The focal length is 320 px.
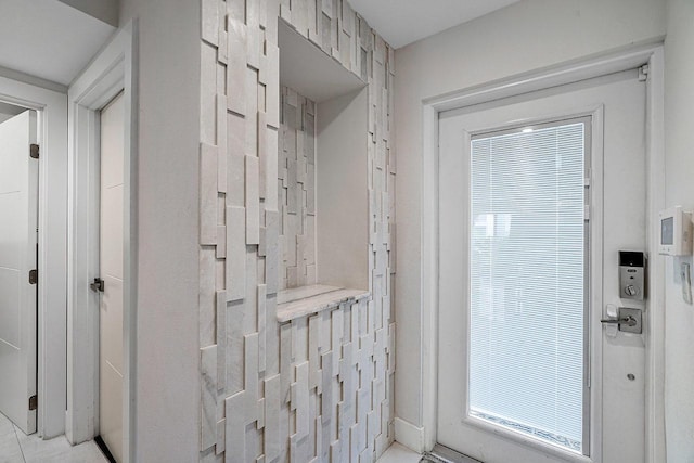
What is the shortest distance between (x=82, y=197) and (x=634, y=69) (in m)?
2.90

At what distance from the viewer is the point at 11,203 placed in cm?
208

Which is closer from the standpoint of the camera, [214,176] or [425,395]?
[214,176]

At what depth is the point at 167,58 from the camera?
3.63 feet

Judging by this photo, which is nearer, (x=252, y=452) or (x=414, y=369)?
(x=252, y=452)

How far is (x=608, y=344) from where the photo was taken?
1.47m

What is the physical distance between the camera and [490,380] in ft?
5.84

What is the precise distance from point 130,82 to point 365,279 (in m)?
1.35

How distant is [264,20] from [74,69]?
4.30ft

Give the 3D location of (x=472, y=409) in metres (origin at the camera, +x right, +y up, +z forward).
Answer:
(0.71, -1.01, 1.83)

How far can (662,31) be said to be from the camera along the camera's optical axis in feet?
4.17

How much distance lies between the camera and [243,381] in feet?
3.50

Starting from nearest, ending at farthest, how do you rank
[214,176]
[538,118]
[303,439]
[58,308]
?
[214,176] < [303,439] < [538,118] < [58,308]

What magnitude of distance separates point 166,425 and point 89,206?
56.8 inches

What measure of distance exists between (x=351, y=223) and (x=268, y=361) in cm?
86

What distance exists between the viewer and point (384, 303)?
1.86 metres

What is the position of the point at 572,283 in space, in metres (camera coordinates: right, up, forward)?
(1.08, -0.25, 1.55)

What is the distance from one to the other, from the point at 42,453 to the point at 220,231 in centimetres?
197

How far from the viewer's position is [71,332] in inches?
74.5

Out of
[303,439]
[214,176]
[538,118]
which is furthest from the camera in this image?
[538,118]

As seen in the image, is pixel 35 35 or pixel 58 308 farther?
pixel 58 308

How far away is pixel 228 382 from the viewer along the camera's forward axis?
1.02 meters

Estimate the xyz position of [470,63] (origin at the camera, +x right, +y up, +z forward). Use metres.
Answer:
(0.65, 0.89, 1.71)
